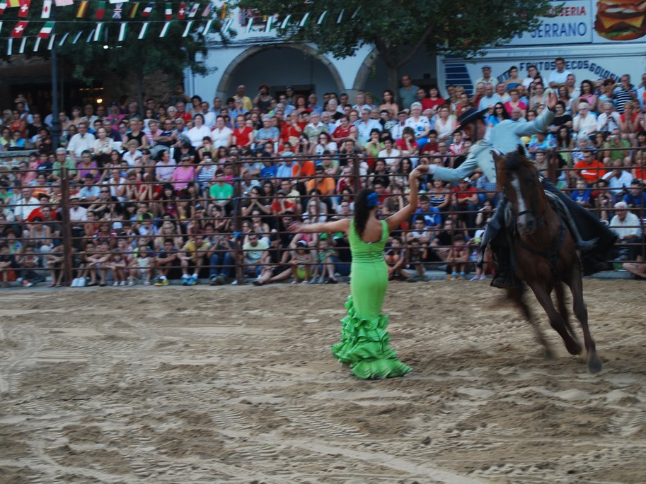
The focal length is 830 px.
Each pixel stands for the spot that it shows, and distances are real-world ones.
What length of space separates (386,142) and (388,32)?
4.06 meters

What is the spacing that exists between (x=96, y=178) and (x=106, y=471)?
38.4 feet

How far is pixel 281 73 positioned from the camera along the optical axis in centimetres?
2412

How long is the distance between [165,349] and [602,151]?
787 centimetres

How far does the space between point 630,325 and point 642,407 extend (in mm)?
3308

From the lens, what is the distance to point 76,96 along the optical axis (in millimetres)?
24422

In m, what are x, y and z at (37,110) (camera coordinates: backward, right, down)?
(-24.90, -8.59, -3.96)

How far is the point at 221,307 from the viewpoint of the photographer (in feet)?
37.8

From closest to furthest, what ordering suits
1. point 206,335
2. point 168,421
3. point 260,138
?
point 168,421, point 206,335, point 260,138

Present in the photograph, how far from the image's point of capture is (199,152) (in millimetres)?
15722

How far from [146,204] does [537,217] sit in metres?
9.18

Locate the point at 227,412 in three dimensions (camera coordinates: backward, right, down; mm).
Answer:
(-6475, -748, 1340)

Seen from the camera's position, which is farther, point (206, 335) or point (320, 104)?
point (320, 104)

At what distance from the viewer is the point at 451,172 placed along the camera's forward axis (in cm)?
721

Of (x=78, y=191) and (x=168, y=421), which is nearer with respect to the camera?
(x=168, y=421)

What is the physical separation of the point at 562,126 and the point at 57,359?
909cm

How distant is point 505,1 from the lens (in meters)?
17.8

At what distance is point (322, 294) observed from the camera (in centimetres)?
1222

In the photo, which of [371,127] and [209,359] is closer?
[209,359]

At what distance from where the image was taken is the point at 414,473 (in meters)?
5.02

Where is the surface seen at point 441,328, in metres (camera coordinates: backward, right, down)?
(-9.48, 1.35, 0.99)

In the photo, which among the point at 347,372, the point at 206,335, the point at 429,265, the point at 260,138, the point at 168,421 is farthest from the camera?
the point at 260,138

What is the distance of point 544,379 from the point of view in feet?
22.7
